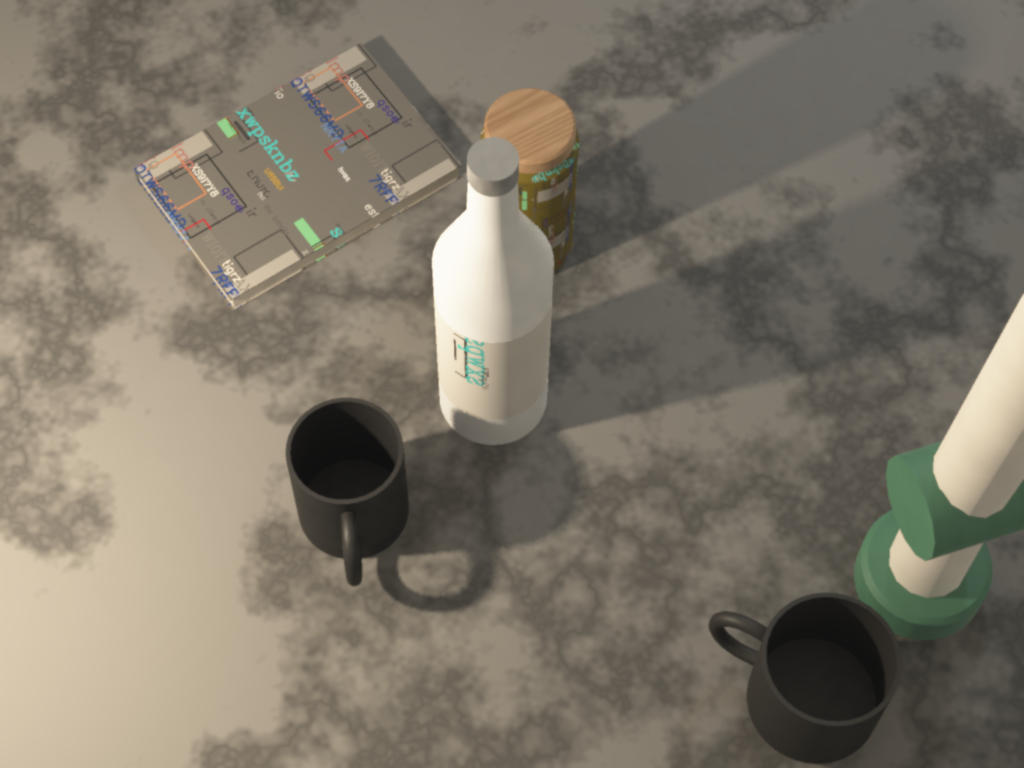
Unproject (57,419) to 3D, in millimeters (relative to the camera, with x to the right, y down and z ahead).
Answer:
(-320, 25, 1387)

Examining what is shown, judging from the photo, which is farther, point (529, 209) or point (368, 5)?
point (368, 5)

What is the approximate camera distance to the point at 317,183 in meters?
1.460

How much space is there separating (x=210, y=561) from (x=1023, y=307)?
601mm

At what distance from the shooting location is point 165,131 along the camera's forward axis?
1.499m

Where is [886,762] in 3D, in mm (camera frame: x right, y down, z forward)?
(243, 245, 1278)

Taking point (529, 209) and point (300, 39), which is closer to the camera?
point (529, 209)

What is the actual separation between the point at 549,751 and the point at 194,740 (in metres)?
0.231

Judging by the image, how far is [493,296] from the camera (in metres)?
1.206

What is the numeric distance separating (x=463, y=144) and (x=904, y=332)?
35.8cm

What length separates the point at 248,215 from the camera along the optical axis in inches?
56.94

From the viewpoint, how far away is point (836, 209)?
4.829 feet

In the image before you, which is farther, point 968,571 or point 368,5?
point 368,5

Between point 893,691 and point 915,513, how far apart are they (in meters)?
0.114

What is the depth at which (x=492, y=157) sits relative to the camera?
44.52 inches

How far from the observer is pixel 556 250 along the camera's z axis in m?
1.414

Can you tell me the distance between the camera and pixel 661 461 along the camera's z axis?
4.513ft

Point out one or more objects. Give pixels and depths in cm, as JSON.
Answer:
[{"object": "bottle", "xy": [493, 305], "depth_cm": 121.1}]
